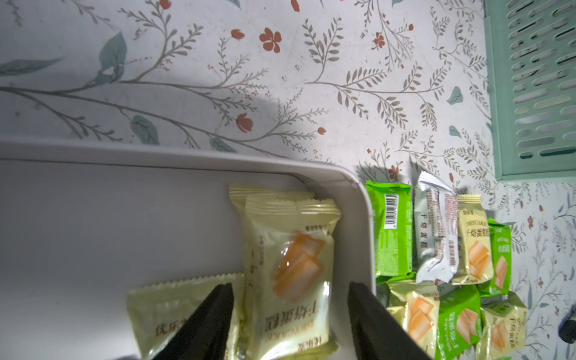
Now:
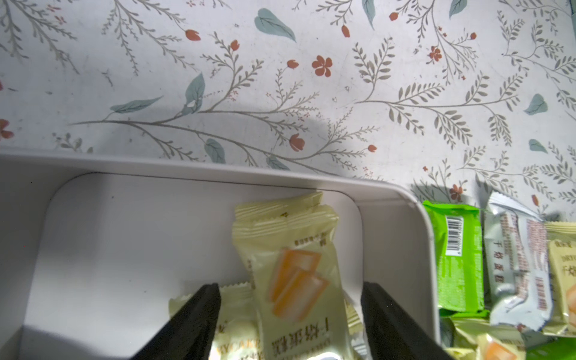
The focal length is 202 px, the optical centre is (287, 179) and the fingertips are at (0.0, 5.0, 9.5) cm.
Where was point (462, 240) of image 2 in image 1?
[397, 214]
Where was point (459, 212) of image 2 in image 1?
[395, 190]
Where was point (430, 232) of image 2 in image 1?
[369, 210]
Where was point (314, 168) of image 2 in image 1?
[264, 150]
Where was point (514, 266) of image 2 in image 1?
[435, 233]
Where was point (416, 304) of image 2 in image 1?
[360, 278]
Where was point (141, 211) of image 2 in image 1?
[44, 205]
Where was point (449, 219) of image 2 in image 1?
[387, 197]
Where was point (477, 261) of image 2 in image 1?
[408, 232]
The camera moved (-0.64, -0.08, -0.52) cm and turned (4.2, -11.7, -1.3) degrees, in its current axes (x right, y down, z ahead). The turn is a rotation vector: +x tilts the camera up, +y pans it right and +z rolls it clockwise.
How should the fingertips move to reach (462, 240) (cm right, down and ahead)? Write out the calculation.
Match in image 1: (397, 214)
Lens distortion: small
With the camera's turn undone = (397, 214) rotated by (-4.2, 11.7, 1.3) degrees = (460, 240)
Shift in x = 460 - 462 = -2 px, too small to triangulate
Depth: about 14.2 cm
Right of the camera: about 12.4 cm
Down from the camera: about 4.0 cm
From the fingertips = (right, down, depth) - fingertips = (12.4, 4.0, 14.2) - (0.0, 5.0, 9.5) = (12.4, -1.0, 4.7) cm
Would closing now pinch that exact spot? no
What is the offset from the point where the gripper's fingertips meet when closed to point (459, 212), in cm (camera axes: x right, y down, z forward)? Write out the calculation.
Match in image 1: (395, 190)
Lens distortion: small
With the camera's turn undone = (395, 190) rotated by (-4.2, 11.7, 1.3) degrees = (456, 211)
Shift in x = 456 - 459 = -3 px, too small to triangulate
Depth: about 14.3 cm
Right of the camera: about 12.2 cm
Down from the camera: about 2.1 cm
From the fingertips = (right, down, depth) - fingertips = (12.2, 2.1, 14.3) - (0.0, 5.0, 9.5) = (12.2, -2.9, 4.8) cm
Would closing now pinch that exact spot? no
